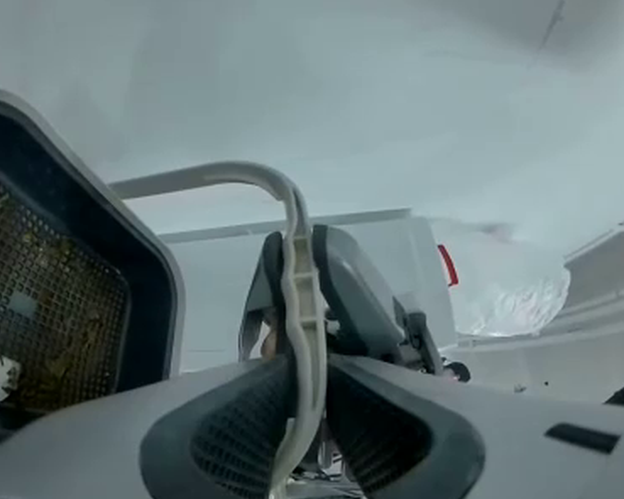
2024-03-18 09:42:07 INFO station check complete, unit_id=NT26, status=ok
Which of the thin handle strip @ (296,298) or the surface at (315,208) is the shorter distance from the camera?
Going with the thin handle strip @ (296,298).
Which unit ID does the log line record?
The log line records the unit ID NT26.
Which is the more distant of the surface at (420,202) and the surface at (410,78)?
The surface at (420,202) is more distant.
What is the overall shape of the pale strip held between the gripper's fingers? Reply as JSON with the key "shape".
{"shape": "long, thin and curved"}
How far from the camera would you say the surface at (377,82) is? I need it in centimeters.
The depth is 25.8 centimetres.
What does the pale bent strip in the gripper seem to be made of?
plastic
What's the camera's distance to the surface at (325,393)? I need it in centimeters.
Its depth is about 10.3 centimetres.
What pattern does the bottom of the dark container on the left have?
a fine grid or mesh
